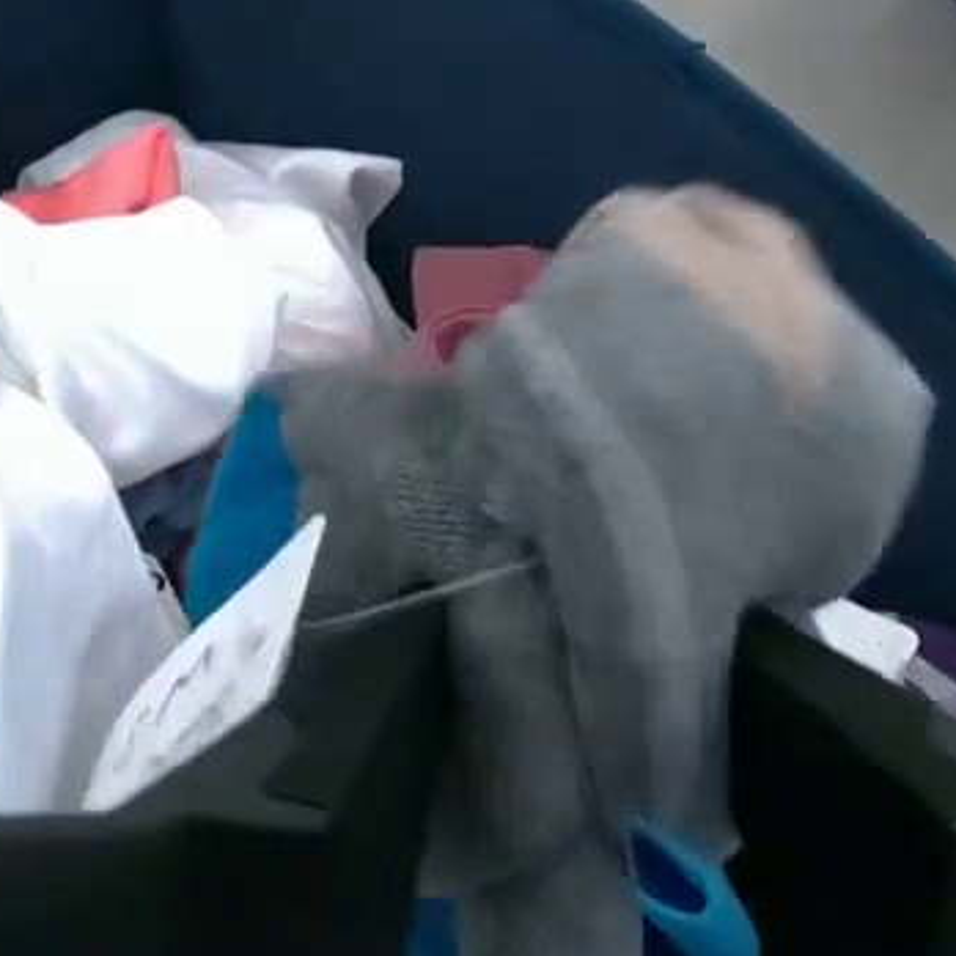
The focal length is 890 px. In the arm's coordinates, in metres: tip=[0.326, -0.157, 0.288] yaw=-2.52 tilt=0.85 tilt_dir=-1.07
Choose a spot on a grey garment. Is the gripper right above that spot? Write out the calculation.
Grey garment: at (666, 446)
Where the gripper would land: (575, 626)
Offset right in the image ≈ 0.001 m
Offset up in the image ≈ 0.007 m
Image right, in the arm's axes = (cos(yaw), sin(yaw)) = (cos(-2.52), sin(-2.52)) = (-0.813, -0.582)
Image up, in the arm's axes = (-sin(yaw), cos(yaw)) = (0.582, -0.813)
Move = offset right * image right + offset up * image up = 0.001 * (-0.813, -0.582) + 0.007 * (0.582, -0.813) = (0.003, -0.006) m
New position = tip + move = (0.326, -0.157) + (0.003, -0.006) = (0.329, -0.163) m
Length of the move = sqrt(0.003^2 + (-0.006)^2) = 0.007 m
Lined up (within 0.02 m)? 0.007 < 0.02, so yes
